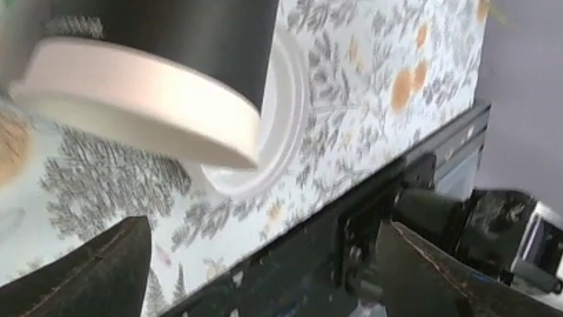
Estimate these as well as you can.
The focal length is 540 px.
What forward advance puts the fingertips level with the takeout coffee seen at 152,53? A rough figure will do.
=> Approximately 3 cm.
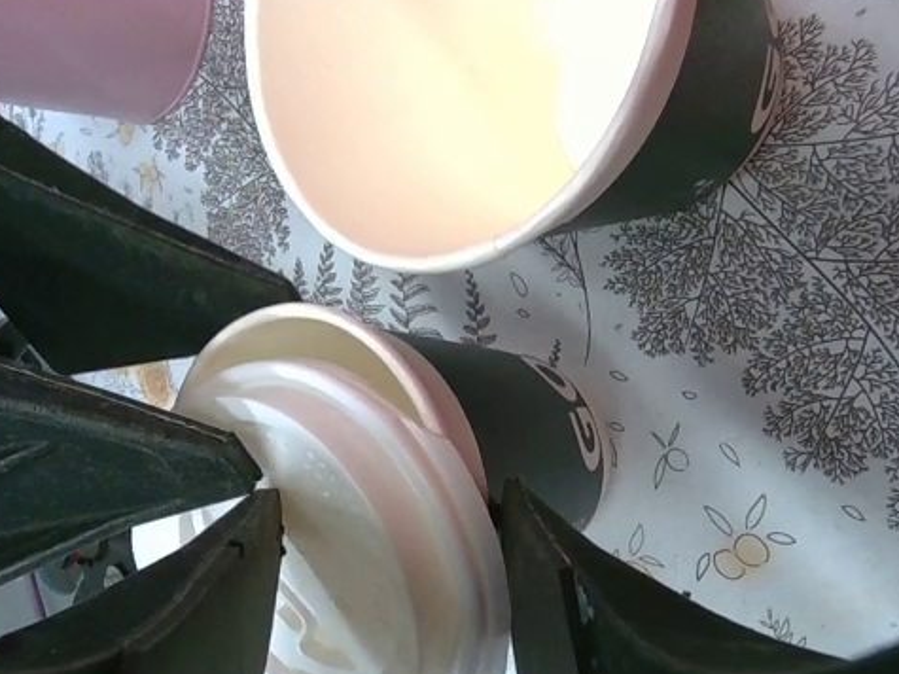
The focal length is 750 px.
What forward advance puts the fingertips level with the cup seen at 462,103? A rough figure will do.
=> Approximately 10 cm.
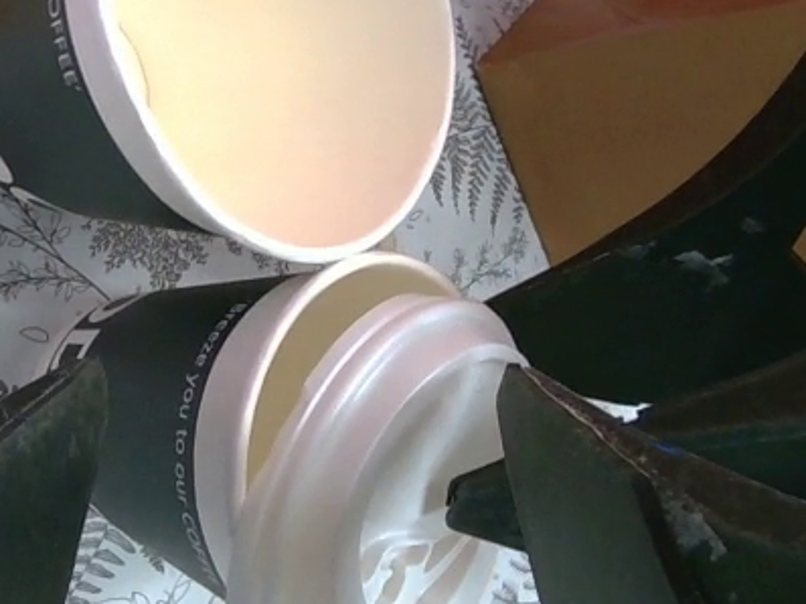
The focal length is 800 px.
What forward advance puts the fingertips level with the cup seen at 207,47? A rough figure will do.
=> Approximately 9 cm.
